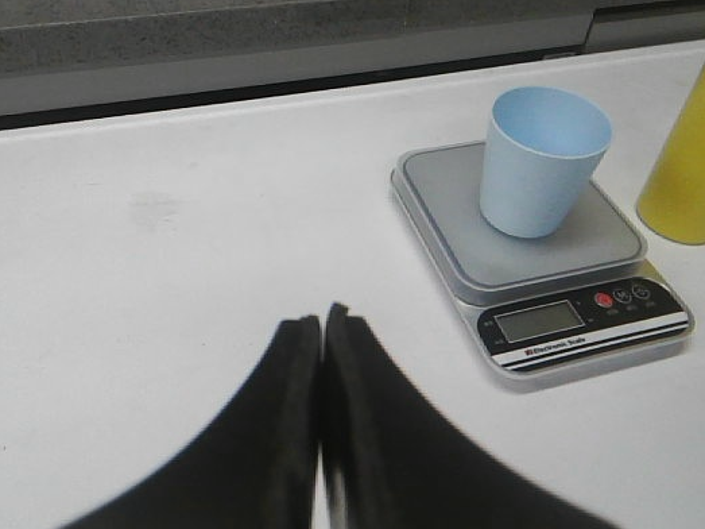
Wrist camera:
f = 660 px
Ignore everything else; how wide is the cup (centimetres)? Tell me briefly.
roughly 6.5 centimetres
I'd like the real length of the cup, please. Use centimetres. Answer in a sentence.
I'd say 10.0 centimetres.
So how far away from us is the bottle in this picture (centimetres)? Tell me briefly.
Somewhere near 47.4 centimetres.
